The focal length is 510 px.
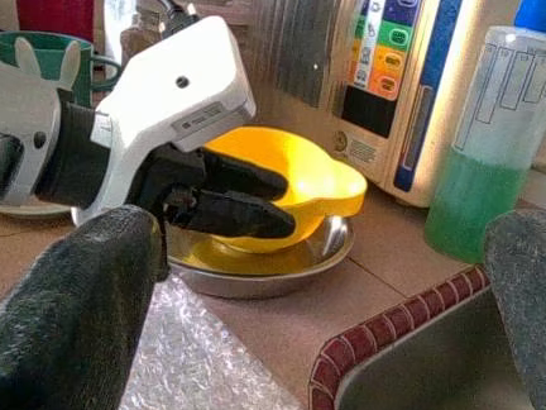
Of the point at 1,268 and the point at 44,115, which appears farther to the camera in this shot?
the point at 1,268

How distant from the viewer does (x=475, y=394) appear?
42.3cm

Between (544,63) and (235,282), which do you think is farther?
(544,63)

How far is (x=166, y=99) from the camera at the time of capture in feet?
0.697

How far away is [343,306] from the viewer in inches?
12.58

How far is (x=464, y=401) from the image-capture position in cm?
41.7

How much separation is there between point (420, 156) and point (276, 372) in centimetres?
22.6

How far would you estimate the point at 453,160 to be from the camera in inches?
14.91

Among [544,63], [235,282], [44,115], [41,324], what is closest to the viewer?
[41,324]

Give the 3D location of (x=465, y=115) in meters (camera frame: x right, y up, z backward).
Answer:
(0.140, 0.065, -0.366)

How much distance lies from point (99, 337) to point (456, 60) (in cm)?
36.1

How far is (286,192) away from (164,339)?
0.124 metres

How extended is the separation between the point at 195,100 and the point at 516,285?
0.488ft

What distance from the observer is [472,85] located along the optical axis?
36.1 centimetres

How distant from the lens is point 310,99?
17.68 inches

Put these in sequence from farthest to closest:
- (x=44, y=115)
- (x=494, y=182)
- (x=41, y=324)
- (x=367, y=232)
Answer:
(x=367, y=232), (x=494, y=182), (x=44, y=115), (x=41, y=324)

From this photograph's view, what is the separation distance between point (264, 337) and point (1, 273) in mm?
161

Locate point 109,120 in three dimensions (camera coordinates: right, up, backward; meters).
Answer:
(-0.073, 0.038, -0.229)

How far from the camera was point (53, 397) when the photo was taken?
0.192ft

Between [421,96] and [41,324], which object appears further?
[421,96]

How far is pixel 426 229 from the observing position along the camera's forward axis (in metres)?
0.411

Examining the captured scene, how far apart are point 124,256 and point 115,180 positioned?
15.0 centimetres

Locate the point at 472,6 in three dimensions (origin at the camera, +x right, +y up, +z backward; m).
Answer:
(0.141, 0.140, -0.355)
